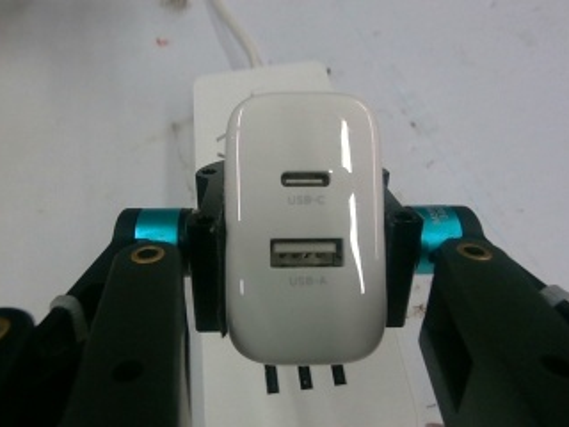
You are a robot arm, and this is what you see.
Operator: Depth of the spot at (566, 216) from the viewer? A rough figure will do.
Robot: 23 cm
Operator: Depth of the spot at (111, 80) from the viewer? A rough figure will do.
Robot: 29 cm
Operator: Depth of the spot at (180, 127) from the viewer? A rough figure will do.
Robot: 27 cm
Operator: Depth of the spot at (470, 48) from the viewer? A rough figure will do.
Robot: 30 cm
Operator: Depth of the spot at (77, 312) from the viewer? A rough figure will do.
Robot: 7 cm
